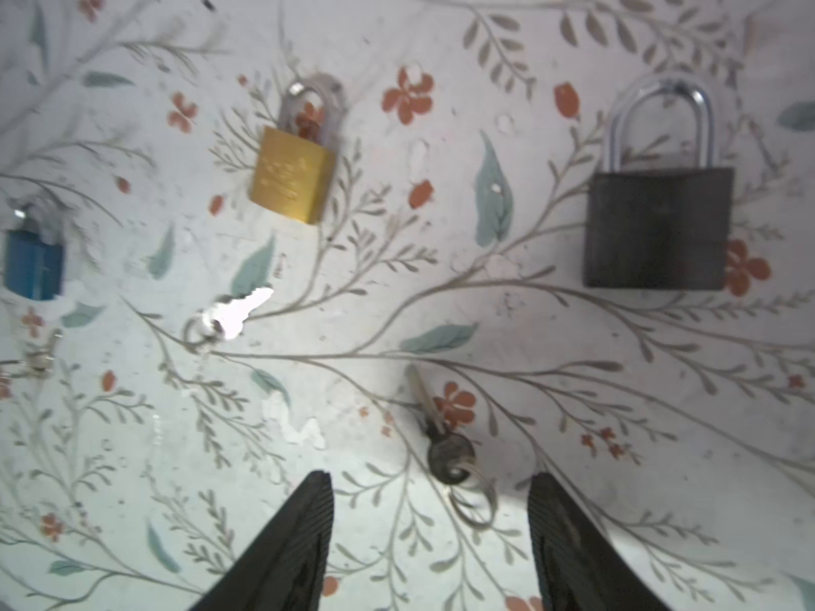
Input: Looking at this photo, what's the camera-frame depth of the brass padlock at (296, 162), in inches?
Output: about 4.3 inches
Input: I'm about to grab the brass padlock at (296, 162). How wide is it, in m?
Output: about 0.024 metres
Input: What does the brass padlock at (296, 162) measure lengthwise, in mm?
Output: about 47 millimetres
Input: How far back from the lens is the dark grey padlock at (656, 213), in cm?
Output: about 8.5 centimetres
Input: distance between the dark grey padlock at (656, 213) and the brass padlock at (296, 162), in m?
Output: about 0.105 metres
